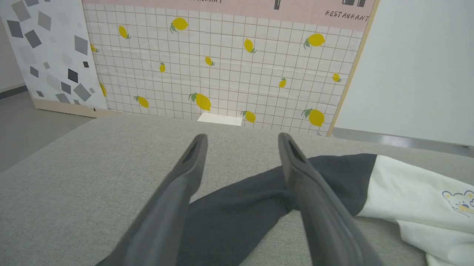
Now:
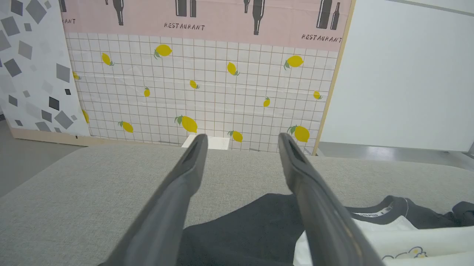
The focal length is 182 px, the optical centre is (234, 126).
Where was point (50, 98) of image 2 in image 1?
[69, 70]
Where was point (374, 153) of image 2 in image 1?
[389, 142]
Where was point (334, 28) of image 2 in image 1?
[361, 5]
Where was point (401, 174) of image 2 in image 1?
[420, 160]
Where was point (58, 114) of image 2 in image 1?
[77, 87]
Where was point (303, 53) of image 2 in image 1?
[326, 32]
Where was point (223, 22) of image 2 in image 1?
out of view
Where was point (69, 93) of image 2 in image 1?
[87, 65]
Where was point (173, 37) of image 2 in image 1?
[190, 10]
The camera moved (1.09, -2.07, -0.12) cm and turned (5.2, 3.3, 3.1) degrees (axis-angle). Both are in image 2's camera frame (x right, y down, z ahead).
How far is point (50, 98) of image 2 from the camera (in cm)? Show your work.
Same point in image 1: (69, 70)
Lens distortion: too large to triangulate
Estimated depth: about 92.6 cm
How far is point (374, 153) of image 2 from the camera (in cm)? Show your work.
Same point in image 1: (389, 142)
Lens distortion: too large to triangulate
Estimated depth: about 114.5 cm
